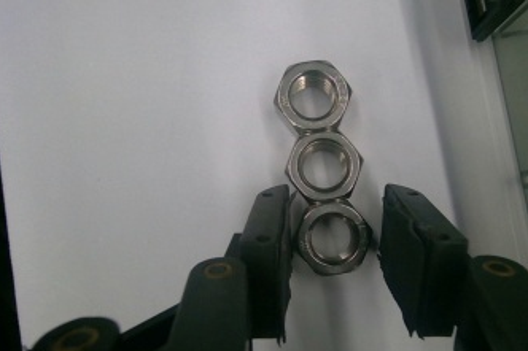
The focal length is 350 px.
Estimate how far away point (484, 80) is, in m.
0.114
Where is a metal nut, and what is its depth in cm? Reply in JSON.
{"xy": [326, 266], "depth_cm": 9.9}
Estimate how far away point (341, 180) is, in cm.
10.3
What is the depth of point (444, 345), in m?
0.111
